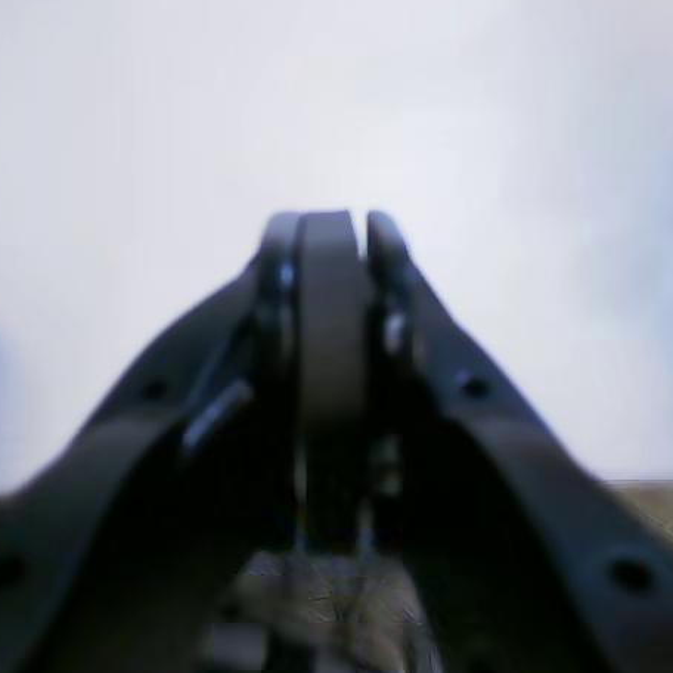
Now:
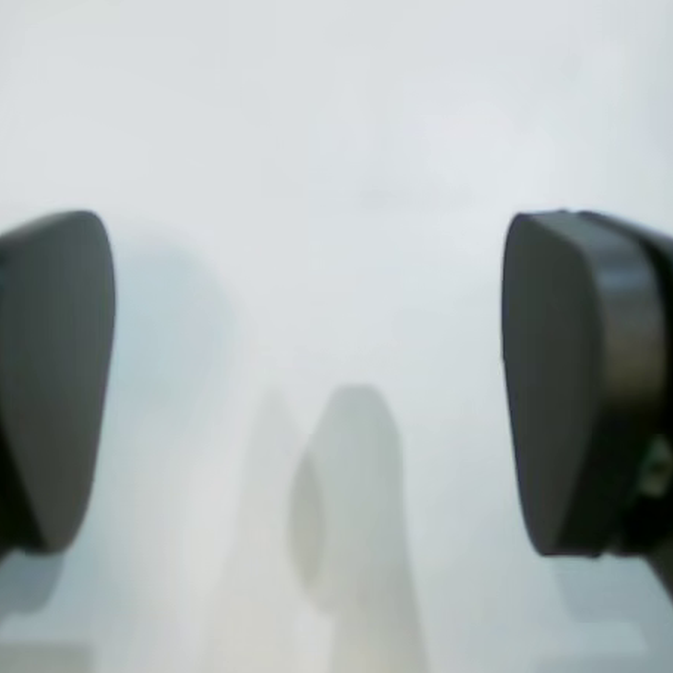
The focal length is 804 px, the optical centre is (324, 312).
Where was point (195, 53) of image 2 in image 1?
out of view
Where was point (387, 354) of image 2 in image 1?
out of view
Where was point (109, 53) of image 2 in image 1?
out of view
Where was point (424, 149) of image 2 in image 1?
out of view
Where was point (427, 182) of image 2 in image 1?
out of view
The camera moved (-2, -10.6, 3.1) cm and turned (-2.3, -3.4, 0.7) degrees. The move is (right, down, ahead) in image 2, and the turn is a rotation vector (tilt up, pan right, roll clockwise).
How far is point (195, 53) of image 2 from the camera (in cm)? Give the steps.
Match in image 1: out of view, so can't triangulate
Depth by eye: about 18.7 cm
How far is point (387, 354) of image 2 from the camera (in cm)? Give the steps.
Match in image 1: out of view, so can't triangulate
Depth by eye: about 17.8 cm
